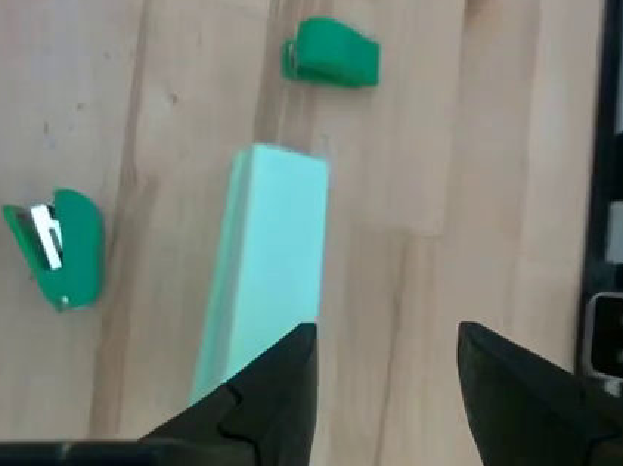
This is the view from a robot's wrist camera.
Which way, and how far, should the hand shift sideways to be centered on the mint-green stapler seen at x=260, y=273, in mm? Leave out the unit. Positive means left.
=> 36
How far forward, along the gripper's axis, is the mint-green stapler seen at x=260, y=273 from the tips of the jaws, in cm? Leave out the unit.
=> 4.3
